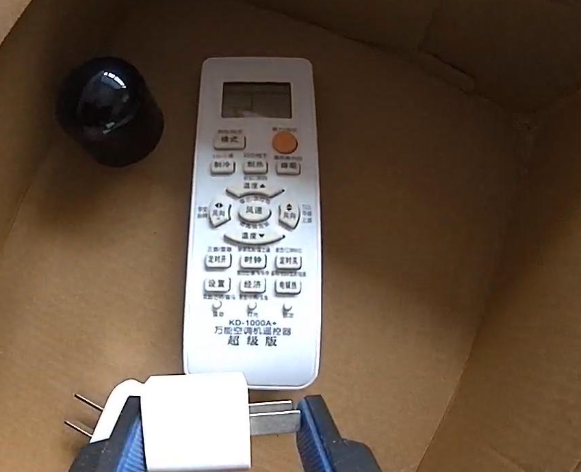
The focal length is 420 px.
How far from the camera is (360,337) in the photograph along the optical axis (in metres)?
0.166

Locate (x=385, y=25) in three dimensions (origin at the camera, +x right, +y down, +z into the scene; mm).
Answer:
(46, -98, 175)

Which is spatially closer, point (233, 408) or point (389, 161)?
point (233, 408)

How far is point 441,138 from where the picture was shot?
0.183 meters

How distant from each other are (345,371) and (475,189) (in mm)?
101

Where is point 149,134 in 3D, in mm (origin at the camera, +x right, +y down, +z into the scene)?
(-57, -44, 165)

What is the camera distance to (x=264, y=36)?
18.6 centimetres

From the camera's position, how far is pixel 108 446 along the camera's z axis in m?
0.081

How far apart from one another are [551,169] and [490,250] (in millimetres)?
47

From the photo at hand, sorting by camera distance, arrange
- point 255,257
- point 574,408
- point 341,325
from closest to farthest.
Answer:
1. point 574,408
2. point 255,257
3. point 341,325

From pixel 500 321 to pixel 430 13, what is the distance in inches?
5.14

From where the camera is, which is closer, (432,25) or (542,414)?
(542,414)

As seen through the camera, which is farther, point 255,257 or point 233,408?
point 255,257

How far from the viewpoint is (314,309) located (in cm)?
14.3

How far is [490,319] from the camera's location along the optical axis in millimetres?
164

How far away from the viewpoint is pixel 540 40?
0.137 m

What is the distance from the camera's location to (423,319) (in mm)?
169

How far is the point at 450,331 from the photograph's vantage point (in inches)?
6.66

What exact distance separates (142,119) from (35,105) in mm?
49

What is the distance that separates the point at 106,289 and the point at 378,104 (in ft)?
0.474

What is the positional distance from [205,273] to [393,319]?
0.079 m

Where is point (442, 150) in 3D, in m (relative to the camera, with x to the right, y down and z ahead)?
(0.070, -0.040, 0.182)

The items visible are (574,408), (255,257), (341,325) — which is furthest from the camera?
(341,325)
